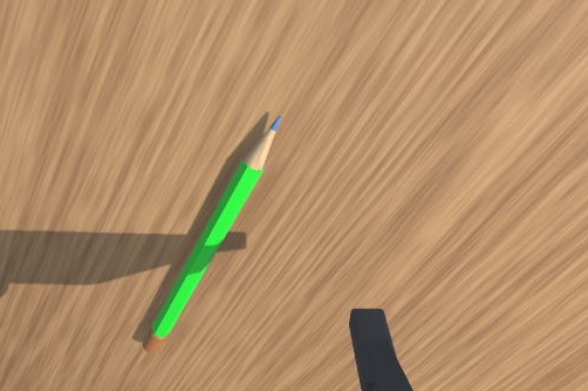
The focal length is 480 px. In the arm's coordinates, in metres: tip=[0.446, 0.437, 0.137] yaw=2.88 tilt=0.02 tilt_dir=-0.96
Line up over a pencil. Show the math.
Pencil: at (210, 240)
Going straight down, the gripper lands at: (179, 225)
Gap right in the image ≈ 0.011 m
Gap up in the image ≈ 0.000 m
Image right, in the arm's axes = (cos(yaw), sin(yaw)) = (cos(2.88), sin(2.88)) = (-0.966, 0.259)
Image up, in the arm's axes = (-sin(yaw), cos(yaw)) = (-0.259, -0.966)
Move = gap right × image right + gap up × image up = 0.011 × (-0.966, 0.259) + 0.000 × (-0.259, -0.966) = (-0.011, 0.003) m
Goal = tip + move = (0.446, 0.437) + (-0.011, 0.003) = (0.435, 0.440) m
Distance to move = √((-0.011)² + 0.003²) = 0.011 m
Already lined up (within 0.02 m)? 0.011 < 0.02, so yes
